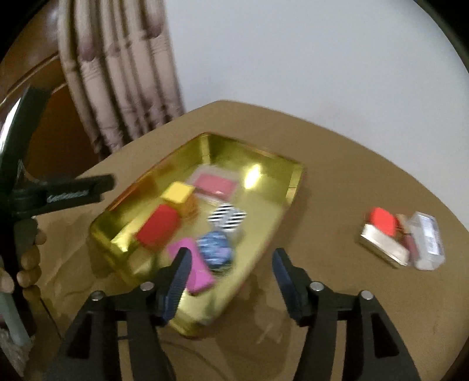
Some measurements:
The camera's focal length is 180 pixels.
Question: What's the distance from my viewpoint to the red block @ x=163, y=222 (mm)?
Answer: 211

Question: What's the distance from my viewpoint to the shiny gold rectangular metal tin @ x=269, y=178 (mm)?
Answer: 265

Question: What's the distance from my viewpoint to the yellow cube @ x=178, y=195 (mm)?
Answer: 219

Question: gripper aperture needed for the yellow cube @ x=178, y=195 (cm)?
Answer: 5.0

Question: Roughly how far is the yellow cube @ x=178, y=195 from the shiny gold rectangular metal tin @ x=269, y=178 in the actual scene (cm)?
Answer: 13.4

